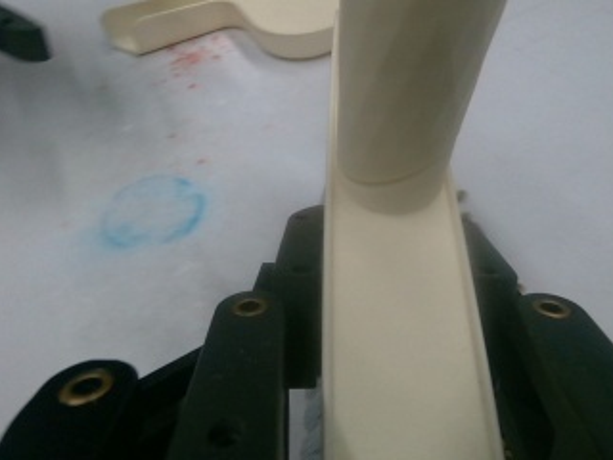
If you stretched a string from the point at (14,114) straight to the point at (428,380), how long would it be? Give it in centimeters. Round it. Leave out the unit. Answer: 29
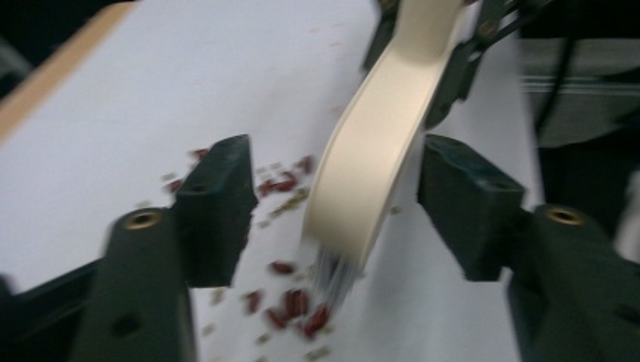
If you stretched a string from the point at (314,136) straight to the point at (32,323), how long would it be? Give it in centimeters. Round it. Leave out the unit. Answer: 23
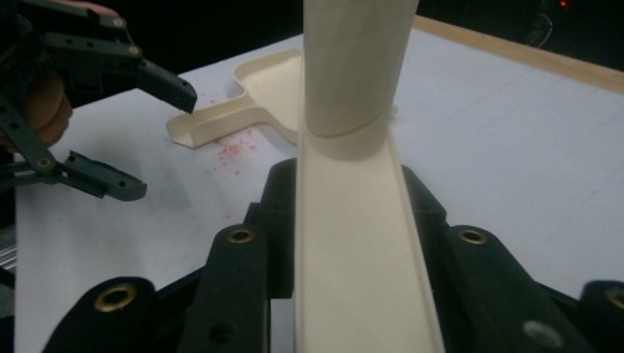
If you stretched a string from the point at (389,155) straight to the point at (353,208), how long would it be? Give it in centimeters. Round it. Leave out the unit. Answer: 2
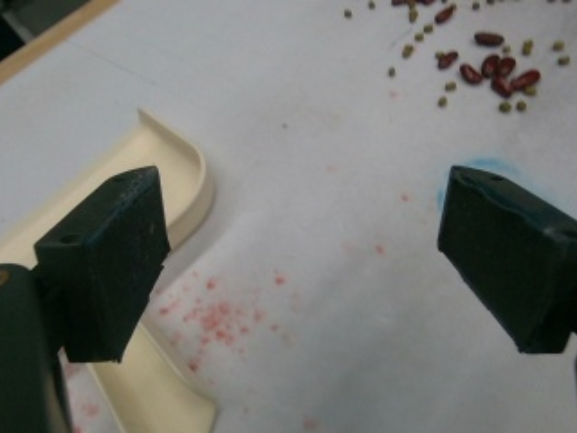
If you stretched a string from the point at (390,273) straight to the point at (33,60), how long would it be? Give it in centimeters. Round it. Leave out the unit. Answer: 38
